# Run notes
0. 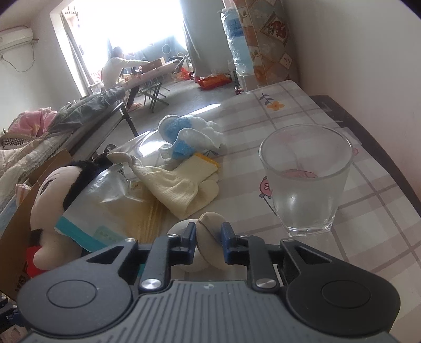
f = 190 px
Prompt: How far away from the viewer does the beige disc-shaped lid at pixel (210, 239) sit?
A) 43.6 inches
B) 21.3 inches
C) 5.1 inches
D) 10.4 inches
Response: C

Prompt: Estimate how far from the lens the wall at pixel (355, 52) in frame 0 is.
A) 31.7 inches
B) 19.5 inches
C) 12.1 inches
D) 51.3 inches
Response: C

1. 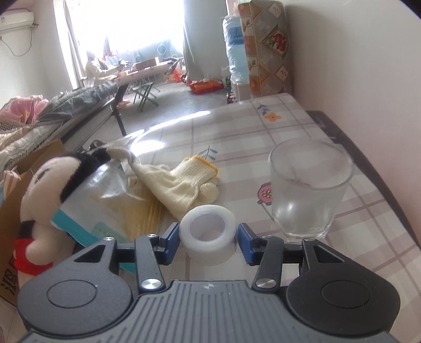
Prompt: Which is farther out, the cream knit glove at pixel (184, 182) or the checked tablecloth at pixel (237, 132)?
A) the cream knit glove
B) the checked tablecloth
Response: B

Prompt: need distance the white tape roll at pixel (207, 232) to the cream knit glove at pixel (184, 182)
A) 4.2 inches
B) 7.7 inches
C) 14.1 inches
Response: A

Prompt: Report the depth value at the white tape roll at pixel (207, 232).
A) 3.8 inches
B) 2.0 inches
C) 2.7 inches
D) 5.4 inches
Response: D

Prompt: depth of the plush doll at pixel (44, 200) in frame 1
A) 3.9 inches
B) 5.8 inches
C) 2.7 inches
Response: B

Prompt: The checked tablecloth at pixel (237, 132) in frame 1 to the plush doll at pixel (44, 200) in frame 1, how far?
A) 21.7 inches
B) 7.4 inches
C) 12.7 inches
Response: C

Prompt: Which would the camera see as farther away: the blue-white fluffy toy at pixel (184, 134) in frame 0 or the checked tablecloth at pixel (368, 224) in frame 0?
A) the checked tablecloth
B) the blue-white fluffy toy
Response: B

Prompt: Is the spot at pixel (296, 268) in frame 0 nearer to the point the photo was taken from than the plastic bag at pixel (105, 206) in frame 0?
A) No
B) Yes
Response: B

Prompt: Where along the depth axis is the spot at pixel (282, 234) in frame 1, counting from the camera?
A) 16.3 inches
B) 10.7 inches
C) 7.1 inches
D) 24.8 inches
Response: C

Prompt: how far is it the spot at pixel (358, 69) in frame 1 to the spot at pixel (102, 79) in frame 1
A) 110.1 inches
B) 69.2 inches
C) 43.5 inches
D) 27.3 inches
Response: A

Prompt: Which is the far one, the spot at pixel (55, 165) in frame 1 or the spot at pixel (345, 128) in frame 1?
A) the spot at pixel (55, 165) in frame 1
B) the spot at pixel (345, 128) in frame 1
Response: B

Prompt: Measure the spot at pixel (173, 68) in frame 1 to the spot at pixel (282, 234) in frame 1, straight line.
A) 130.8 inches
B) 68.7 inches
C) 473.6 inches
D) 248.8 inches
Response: A

